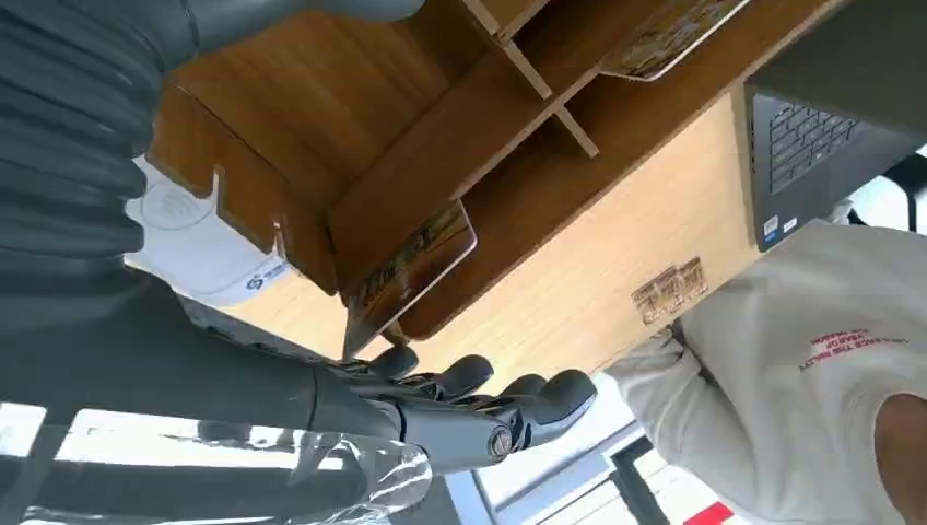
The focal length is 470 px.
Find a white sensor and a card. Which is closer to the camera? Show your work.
White sensor: at (202, 247), depth ≈ 24.3 cm
Card: at (410, 271), depth ≈ 15.2 cm
Comparison: 15.2 < 24.3
Closer to the camera: card
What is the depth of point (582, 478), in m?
3.380
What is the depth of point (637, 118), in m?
0.164
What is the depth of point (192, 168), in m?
0.157
